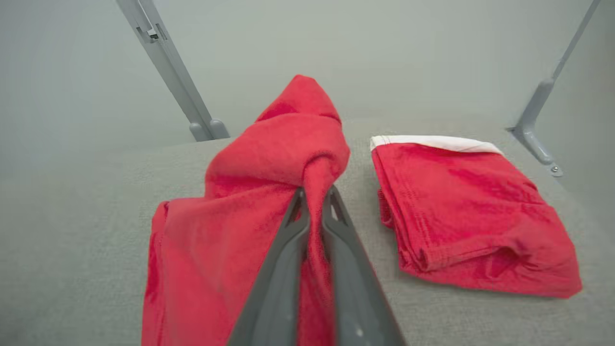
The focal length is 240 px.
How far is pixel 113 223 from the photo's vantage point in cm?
29.5

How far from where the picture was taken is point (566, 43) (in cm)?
56.0

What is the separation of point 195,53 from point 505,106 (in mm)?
883

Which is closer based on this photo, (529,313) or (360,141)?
(529,313)

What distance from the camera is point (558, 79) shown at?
0.620 m

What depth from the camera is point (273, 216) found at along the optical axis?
0.103 m

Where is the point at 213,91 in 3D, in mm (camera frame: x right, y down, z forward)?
(-260, -223, 656)

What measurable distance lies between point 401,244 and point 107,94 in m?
0.839

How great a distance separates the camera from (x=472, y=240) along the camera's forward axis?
185 mm

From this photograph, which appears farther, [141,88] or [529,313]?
[141,88]

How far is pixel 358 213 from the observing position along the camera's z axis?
0.861 ft

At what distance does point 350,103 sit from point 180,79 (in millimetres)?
471

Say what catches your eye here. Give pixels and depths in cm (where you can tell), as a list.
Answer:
- bracket (526,120): 71.0 cm
- white band (452,143)

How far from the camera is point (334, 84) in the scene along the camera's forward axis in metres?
0.643

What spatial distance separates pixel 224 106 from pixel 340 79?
1.121 feet

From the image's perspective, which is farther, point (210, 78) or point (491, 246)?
point (210, 78)

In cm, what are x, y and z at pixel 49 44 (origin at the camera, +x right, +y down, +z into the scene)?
(-64.6, -31.7, 55.3)

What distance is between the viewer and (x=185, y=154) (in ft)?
1.248
